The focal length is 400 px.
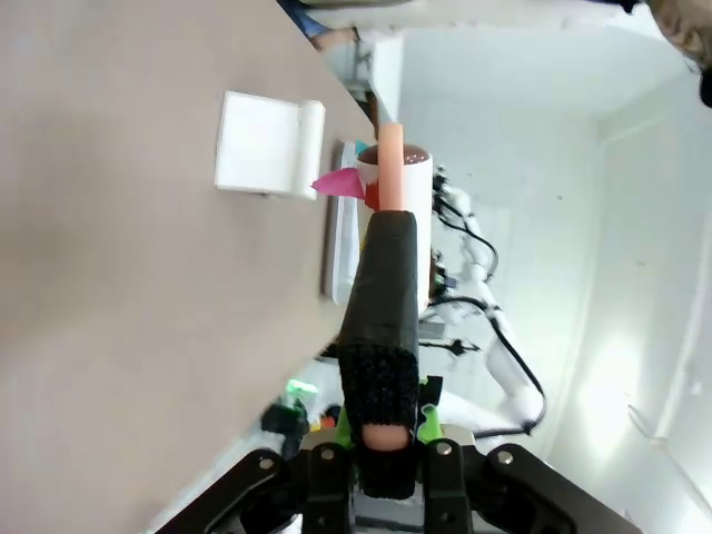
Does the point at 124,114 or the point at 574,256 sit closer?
the point at 124,114

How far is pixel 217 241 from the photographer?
16.60 inches

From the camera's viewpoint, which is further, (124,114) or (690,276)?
(690,276)

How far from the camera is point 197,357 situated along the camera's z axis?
403mm

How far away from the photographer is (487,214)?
3.89 m

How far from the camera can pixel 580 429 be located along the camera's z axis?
10.326 ft

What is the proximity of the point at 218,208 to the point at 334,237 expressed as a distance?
0.42 m

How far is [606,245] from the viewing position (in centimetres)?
329.5

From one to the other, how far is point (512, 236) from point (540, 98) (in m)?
1.41

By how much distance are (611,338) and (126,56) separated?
3659 millimetres

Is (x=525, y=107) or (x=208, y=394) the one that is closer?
(x=208, y=394)

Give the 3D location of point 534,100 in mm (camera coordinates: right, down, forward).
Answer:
(1763, -1699, 3477)

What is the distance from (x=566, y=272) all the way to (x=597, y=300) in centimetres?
48.3

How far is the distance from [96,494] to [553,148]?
433.5cm

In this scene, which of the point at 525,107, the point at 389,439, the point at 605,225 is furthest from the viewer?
the point at 525,107

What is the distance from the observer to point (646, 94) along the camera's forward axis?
2482mm

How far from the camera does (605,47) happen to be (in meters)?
2.14

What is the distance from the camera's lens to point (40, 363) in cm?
20.2

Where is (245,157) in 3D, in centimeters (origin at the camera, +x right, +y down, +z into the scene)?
(-11.7, -12.2, 40.5)

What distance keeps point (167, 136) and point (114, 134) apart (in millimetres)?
65

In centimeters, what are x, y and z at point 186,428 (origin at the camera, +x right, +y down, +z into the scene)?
(-18.2, 16.7, 38.7)

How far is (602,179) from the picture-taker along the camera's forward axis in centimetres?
351.4

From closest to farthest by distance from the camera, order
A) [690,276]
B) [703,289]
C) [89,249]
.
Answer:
[89,249], [703,289], [690,276]
